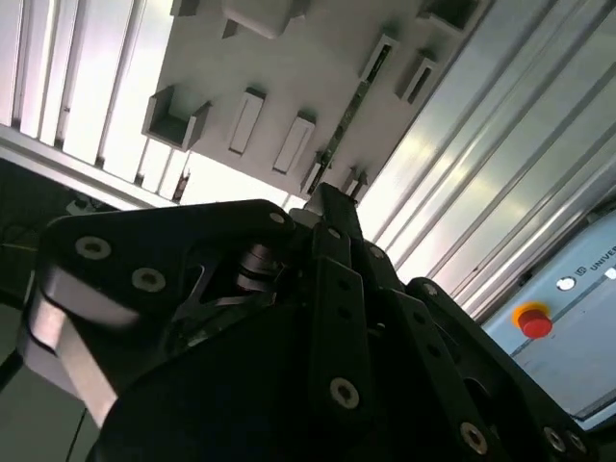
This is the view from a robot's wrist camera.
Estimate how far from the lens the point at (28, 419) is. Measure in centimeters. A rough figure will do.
131 centimeters
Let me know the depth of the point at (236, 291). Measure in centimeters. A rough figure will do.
11 centimeters
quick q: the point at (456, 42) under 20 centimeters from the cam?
no
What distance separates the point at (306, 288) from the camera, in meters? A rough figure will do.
0.10 meters
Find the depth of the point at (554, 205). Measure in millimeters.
366 millimeters
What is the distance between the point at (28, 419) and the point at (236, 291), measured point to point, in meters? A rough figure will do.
1.65 meters
